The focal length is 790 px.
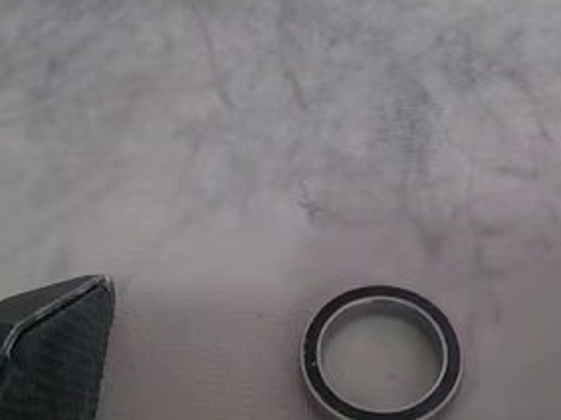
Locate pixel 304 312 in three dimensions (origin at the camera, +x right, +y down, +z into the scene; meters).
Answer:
(0.003, 0.014, 0.109)

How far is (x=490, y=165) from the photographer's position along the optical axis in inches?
4.91

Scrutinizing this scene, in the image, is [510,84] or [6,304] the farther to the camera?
[510,84]

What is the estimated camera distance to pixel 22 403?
2.90 inches

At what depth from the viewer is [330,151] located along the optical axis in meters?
0.128

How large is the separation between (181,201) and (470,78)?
55 millimetres

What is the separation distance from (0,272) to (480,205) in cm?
7.2

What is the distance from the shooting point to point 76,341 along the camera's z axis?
0.282 feet

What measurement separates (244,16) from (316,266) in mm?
58

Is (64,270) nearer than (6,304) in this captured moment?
No

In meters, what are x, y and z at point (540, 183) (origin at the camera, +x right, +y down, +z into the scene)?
(0.041, -0.004, 0.122)

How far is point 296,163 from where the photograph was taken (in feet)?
0.415

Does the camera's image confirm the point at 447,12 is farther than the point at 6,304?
Yes

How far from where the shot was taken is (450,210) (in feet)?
0.392

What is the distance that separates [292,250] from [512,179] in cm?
3.7

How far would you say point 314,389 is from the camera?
9.9 cm

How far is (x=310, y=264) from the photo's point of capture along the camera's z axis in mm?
114

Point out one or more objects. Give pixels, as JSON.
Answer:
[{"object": "small ring", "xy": [379, 359]}]
